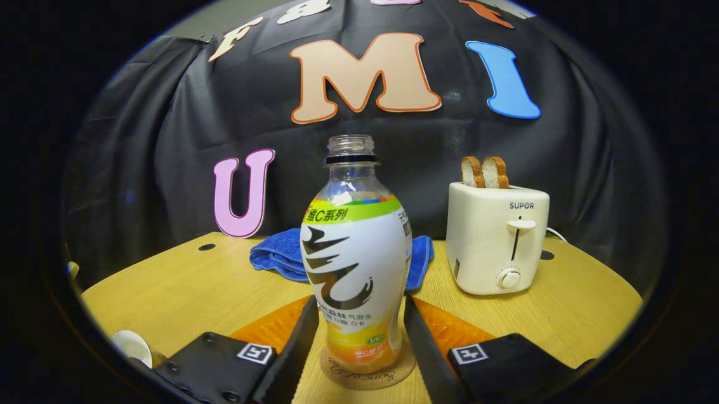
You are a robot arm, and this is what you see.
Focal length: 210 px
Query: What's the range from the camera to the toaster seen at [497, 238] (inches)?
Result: 8.3 inches
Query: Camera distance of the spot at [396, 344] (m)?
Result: 0.125 metres
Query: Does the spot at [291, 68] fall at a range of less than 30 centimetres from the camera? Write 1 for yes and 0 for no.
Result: 0
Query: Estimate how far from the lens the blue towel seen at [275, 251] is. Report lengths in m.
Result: 0.383 metres
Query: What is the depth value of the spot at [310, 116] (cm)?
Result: 48.7 centimetres
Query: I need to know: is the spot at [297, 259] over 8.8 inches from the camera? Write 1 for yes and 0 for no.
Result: 1
